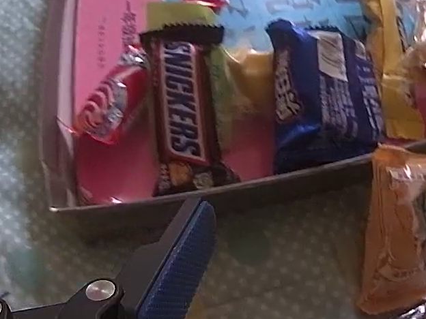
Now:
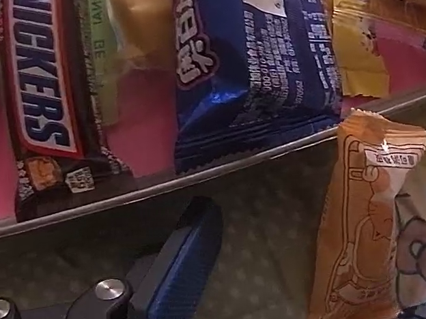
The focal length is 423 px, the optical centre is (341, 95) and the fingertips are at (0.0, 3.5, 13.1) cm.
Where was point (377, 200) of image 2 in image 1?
[400, 203]
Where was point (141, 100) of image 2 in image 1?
[249, 130]
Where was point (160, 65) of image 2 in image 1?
[262, 109]
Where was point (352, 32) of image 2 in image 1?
[396, 92]
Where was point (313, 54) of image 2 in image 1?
[366, 105]
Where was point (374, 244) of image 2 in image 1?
[402, 236]
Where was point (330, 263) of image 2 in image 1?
[374, 252]
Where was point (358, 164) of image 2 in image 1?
[386, 180]
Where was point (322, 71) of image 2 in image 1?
[372, 118]
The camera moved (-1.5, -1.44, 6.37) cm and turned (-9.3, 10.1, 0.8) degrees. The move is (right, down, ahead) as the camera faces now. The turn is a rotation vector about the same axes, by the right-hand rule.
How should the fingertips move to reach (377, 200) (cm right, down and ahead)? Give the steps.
Same point in image 1: (400, 203)
Lens distortion: small
Corrected for the turn = (400, 203) rotated by (9.3, -10.1, -0.8) degrees = (325, 131)
Shift in y = 131 − 200 = -69 px
Pixels from centre = 131 − 95 = 36 px
Depth = (focal length × move down − pixels from centre × move ahead) ÷ shift = (423 × (-1.44) − 36 × 6.37) ÷ (-69) = (-609.12 − 229.32) ÷ (-69) = -838.44 ÷ (-69) = 12.2 cm
Right of the camera = (x − centre x) × depth ÷ focal length = (377 − 341) × 12.2 ÷ 423 = 1.0 cm
Down from the camera = (y − centre y) × depth ÷ focal length = (200 − 95) × 12.2 ÷ 423 = 3.0 cm
Offset = (right, down, depth) − fingertips = (1.0, 3.0, 12.2) − (0.0, 3.5, 13.1) = (1.0, -0.5, -0.9) cm
Is that point where the fingertips would close? yes
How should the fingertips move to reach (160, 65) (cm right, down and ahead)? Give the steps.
Same point in image 1: (262, 109)
Lens distortion: too large to triangulate
Depth ≈ 12.2 cm
Right of the camera ≈ -5.6 cm
Down from the camera ≈ -0.9 cm
Offset = (right, down, depth) − fingertips = (-5.6, -0.9, 12.2) − (0.0, 3.5, 13.1) = (-5.6, -4.4, -0.9) cm
Is that point where the fingertips would close? no
